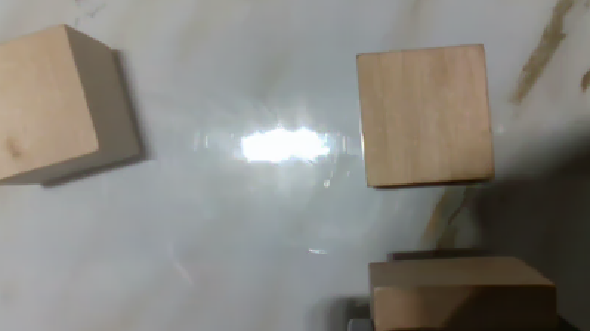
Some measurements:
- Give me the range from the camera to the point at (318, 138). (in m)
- 0.298 m
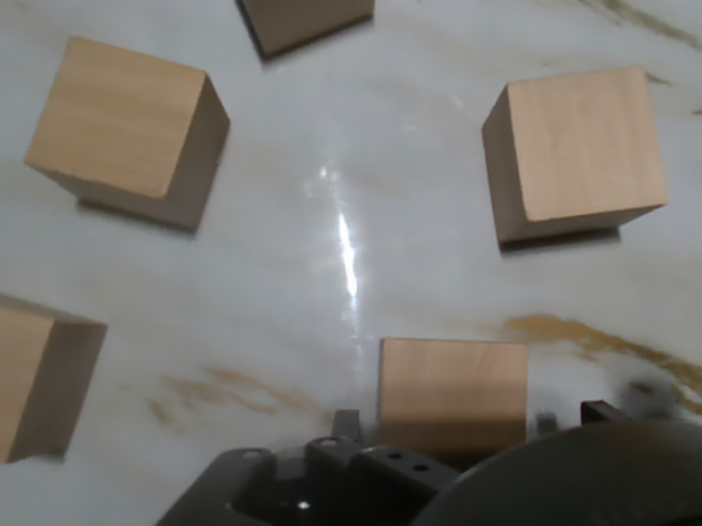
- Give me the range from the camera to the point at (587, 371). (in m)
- 0.264 m
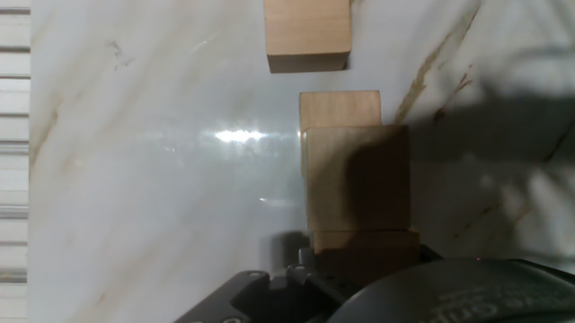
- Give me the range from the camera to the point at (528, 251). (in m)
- 0.289 m
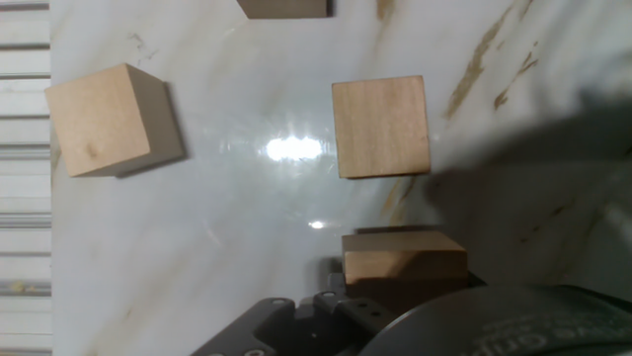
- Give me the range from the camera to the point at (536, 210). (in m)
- 0.275 m
